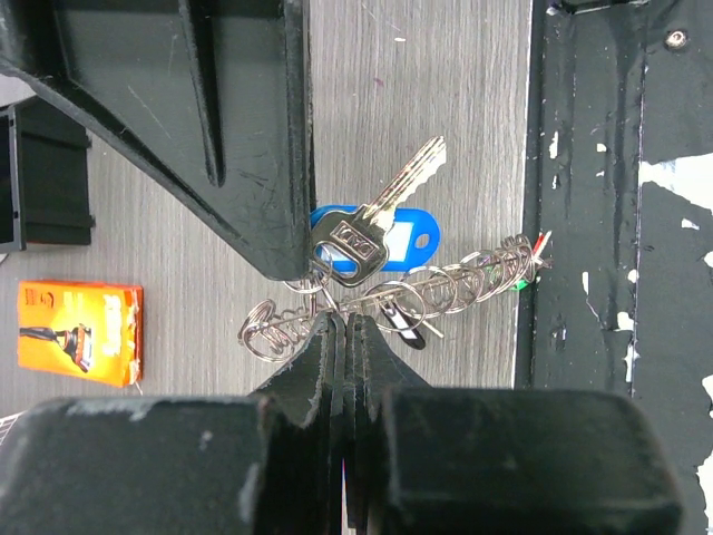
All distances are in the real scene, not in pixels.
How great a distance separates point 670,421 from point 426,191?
219mm

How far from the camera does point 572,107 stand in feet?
0.955

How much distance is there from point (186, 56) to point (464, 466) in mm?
106

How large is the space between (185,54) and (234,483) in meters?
0.101

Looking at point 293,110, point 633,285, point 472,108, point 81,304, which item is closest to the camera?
point 293,110

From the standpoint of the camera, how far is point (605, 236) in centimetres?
28.4

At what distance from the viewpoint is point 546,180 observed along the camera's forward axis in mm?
298

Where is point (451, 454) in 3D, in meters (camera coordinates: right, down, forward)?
(0.007, 0.013, 0.031)

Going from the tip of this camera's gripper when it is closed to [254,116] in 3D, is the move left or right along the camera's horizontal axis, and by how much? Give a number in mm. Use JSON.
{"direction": "left", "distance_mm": 22}

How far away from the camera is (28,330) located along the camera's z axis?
49.8 centimetres

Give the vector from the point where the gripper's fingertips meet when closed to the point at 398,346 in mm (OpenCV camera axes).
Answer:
(35, 41, 194)

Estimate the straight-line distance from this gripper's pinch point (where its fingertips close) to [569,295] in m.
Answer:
0.205

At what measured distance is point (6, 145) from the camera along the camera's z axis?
19.97 inches

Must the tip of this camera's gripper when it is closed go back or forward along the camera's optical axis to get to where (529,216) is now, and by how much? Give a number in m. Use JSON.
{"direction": "forward", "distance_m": 0.154}

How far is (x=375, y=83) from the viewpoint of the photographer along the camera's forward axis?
1.143 feet

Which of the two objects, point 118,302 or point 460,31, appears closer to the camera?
point 460,31

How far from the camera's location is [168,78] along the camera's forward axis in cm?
10.3

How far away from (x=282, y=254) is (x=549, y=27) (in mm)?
282

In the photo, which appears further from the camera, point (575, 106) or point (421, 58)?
point (421, 58)

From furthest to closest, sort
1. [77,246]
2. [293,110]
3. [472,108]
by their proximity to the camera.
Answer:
[77,246] → [472,108] → [293,110]

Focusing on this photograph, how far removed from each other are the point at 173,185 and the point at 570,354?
27.4 cm

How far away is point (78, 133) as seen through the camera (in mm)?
474

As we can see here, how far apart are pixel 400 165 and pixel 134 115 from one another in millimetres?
254

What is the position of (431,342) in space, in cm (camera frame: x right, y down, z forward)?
(5.6, 5.5, 33.2)

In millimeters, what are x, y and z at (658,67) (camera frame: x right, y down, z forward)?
(187, -126, 269)

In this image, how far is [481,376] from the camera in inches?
12.48

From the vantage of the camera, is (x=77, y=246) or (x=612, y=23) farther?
(x=77, y=246)
